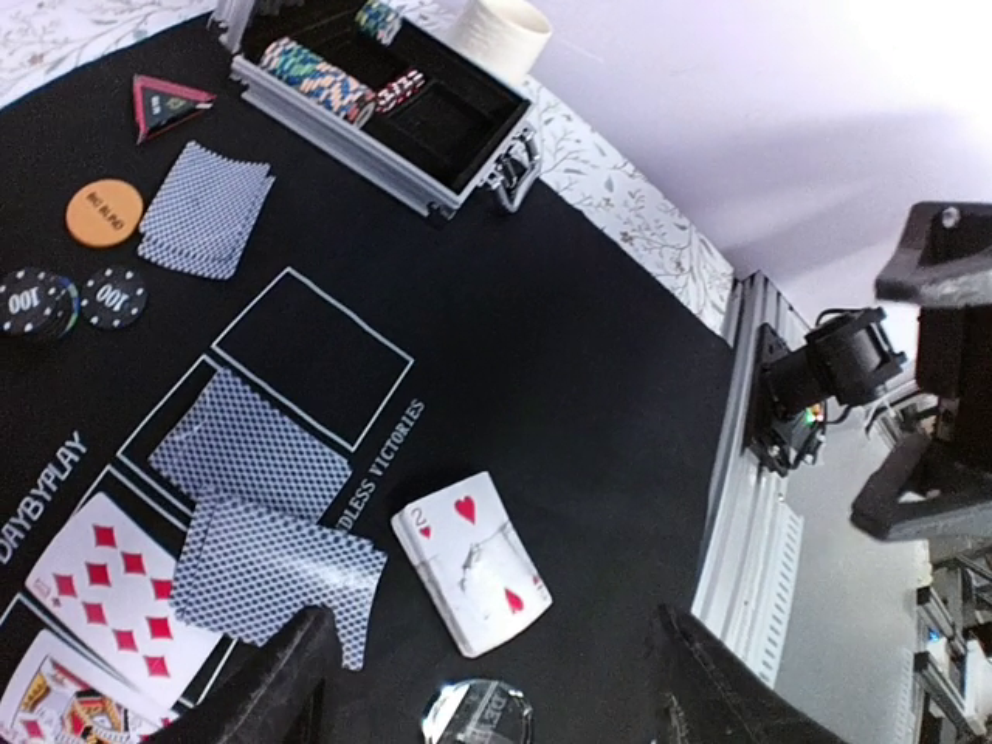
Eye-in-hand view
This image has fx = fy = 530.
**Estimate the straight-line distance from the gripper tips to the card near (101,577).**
7.6 inches.

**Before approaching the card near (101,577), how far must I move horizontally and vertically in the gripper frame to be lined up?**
6.7 inches left / 2.8 inches down.

